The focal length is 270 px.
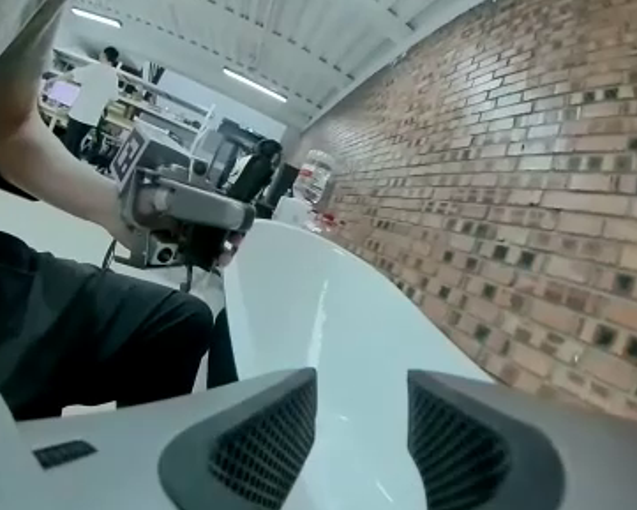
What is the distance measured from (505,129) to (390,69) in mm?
1752

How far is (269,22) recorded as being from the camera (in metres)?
2.75

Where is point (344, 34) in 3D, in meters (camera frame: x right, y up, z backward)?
(0.233, 2.544, -2.522)

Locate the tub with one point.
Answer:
[322, 325]

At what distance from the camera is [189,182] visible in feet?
0.94

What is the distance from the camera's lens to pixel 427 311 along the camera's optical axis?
0.87 meters

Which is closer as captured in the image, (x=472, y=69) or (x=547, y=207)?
(x=547, y=207)

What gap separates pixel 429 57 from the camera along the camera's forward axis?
1.44 m

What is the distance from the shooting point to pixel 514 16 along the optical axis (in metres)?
0.79

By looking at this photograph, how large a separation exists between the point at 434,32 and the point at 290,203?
173.5 cm

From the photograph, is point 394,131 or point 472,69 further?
point 394,131

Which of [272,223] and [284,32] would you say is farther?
[284,32]

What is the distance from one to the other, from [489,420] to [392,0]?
298.6cm

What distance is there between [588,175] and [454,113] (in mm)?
753

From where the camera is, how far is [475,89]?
959mm

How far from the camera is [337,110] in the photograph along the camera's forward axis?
3226mm

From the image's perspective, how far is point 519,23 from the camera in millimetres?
760

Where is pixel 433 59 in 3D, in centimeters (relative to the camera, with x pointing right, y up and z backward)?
(72.1, 129.6, -139.7)
